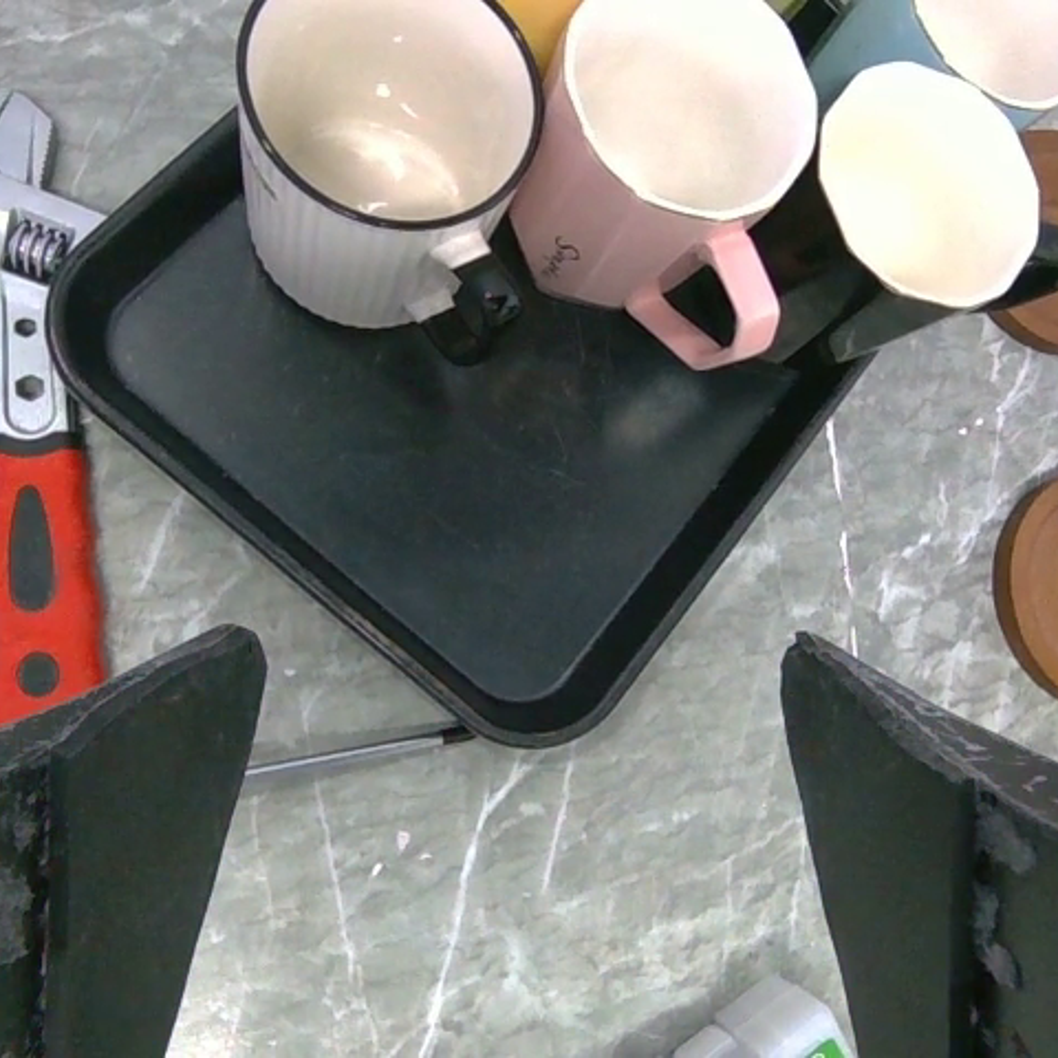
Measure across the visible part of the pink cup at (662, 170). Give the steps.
Physical span ≈ 7.5 cm
Opposite edges: (539, 145), (780, 195)
Span in pixels = sqrt((780 - 539)^2 + (195 - 145)^2) = 246 px
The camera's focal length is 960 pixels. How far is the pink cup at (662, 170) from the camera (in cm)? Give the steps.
Depth = focal length * physical span / span in pixels = 960 * 7.5 / 246 = 29.3 cm
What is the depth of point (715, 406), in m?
0.396
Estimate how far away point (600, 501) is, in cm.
37.6
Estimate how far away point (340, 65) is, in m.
0.292
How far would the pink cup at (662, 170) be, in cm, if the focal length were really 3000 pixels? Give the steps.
Depth = focal length * physical span / span in pixels = 3000 * 7.5 / 246 = 91.5 cm
